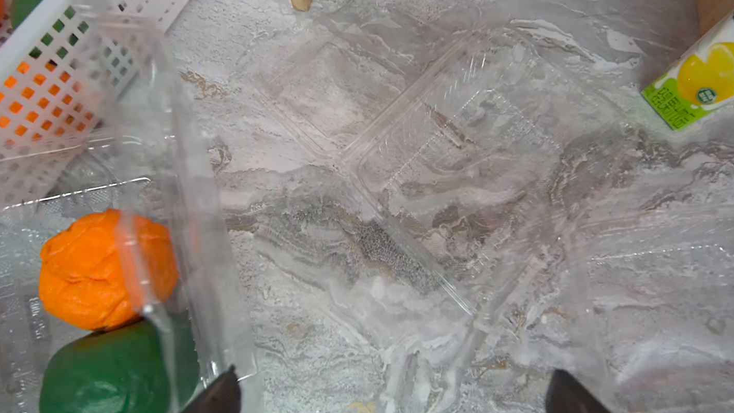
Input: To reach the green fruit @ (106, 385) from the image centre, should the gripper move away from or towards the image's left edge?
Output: towards
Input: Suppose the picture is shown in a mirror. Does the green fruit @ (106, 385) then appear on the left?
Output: no
